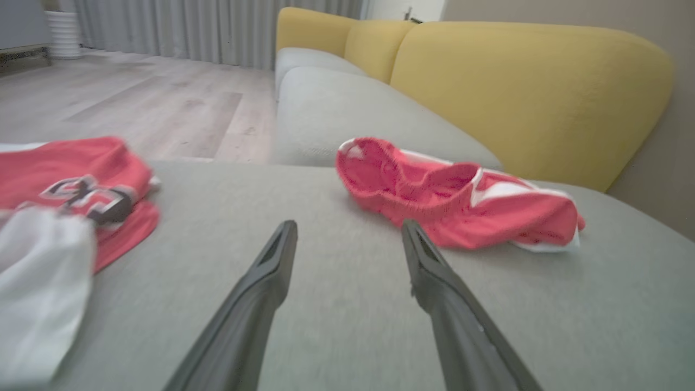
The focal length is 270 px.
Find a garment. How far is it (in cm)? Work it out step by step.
Pixel: (476, 207)
Edge pixels: (338, 174), (578, 234)
Apparent size = √((578 - 338)² + (234 - 174)²) = 247 px
True size ≈ 22.4 cm
Distance from the camera = focal length × true size / apparent size = 270 × 22.4 / 247 = 24.5 cm
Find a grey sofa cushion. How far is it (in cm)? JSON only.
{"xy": [589, 307], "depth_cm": 21.0}
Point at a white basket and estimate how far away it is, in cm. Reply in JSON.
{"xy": [63, 23], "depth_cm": 195.0}
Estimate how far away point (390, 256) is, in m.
0.22
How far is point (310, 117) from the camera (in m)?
0.63
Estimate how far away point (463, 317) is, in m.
0.07
